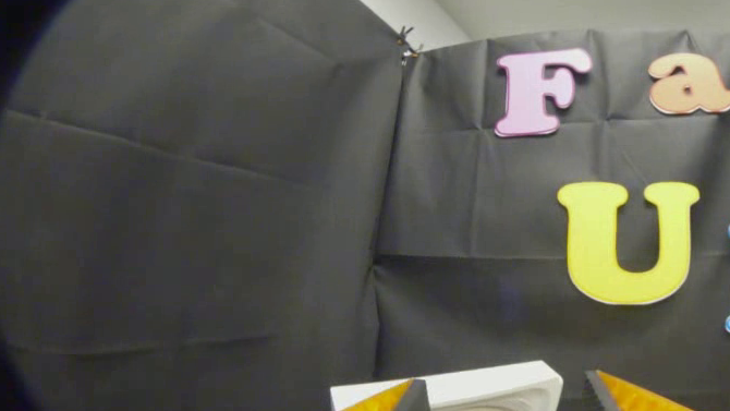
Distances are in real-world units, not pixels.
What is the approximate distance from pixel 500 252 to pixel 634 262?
0.643ft

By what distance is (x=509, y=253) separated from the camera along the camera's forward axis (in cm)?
46.6

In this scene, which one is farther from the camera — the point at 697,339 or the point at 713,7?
the point at 713,7

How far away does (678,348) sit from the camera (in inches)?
10.46

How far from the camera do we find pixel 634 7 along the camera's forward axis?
1636mm

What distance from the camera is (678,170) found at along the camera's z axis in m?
0.31

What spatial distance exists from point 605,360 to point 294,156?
0.60 metres

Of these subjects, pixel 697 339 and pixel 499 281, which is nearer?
pixel 697 339

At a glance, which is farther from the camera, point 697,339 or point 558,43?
point 558,43

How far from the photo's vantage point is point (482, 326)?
469mm

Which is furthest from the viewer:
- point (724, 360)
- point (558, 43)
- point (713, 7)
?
point (713, 7)

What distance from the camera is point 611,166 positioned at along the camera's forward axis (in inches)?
15.04

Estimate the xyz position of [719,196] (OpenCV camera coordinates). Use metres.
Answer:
(0.433, -0.023, 0.267)

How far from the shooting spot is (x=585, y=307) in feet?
1.19

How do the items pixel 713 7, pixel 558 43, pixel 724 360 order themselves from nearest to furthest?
pixel 724 360 → pixel 558 43 → pixel 713 7

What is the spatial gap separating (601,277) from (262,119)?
0.59m

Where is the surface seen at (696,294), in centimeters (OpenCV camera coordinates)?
(39.2, 12.6, 26.7)

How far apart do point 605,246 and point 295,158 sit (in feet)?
1.69

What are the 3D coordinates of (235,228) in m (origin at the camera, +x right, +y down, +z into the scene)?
(-0.210, 0.036, 0.531)

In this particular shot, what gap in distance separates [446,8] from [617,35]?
105.80 inches

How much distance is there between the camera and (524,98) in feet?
1.60

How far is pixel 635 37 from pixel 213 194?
2.333 ft

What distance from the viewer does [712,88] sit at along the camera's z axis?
0.28m
